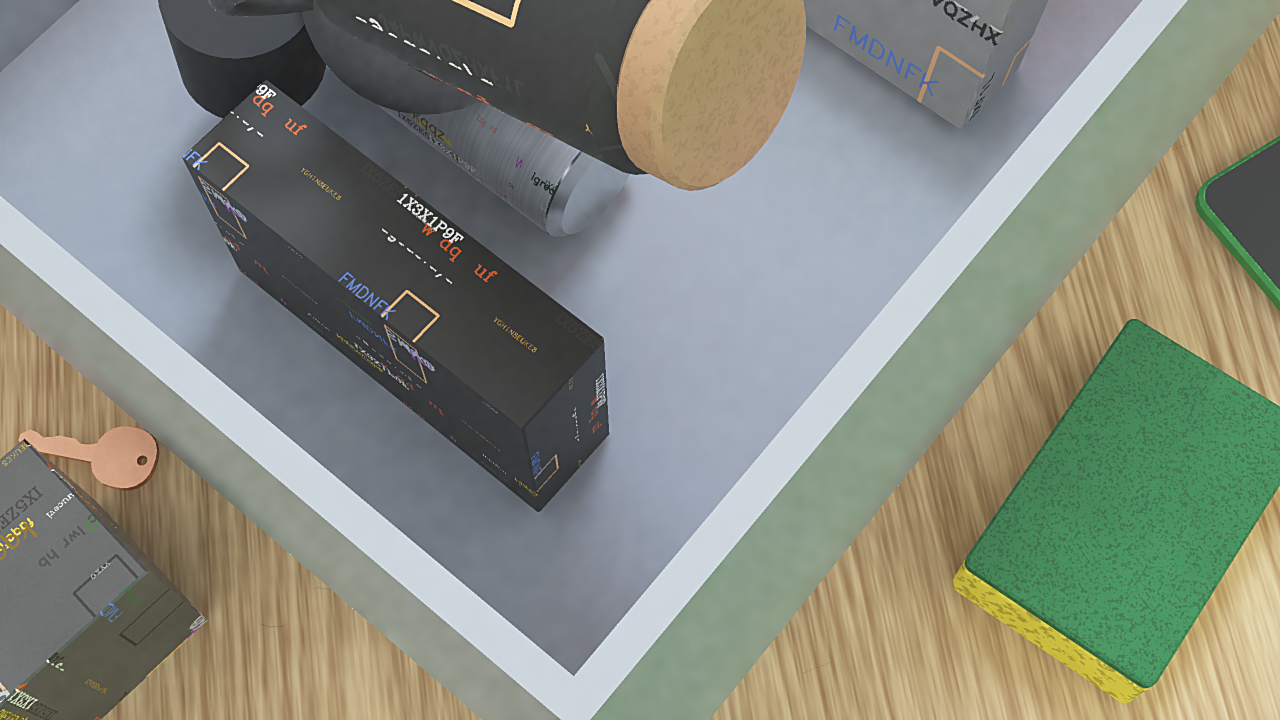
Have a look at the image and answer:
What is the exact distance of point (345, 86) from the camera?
0.67m

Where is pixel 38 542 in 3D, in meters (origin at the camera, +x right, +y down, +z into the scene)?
(-0.195, 0.059, 0.534)

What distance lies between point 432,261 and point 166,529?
156 millimetres

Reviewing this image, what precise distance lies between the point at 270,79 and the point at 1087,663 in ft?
1.16

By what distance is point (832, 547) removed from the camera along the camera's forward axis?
555 mm

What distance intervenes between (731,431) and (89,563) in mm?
231

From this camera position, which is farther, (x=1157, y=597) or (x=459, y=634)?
(x=1157, y=597)

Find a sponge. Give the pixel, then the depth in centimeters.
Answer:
(1129, 512), 56.7 centimeters

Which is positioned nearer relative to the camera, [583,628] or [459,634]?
[459,634]

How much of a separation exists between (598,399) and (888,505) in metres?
0.12

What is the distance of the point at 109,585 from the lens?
52.8 cm

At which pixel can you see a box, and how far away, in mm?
[405,294], 543 mm

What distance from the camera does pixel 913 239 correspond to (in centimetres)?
64.2

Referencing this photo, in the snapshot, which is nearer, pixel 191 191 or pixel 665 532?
pixel 665 532

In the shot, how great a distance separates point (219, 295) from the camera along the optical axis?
0.64 m

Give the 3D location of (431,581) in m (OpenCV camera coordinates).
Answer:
(-0.047, 0.050, 0.374)

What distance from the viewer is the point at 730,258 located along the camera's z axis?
64.1 cm

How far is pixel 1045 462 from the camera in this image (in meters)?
0.57

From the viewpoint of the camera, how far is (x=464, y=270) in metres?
0.55
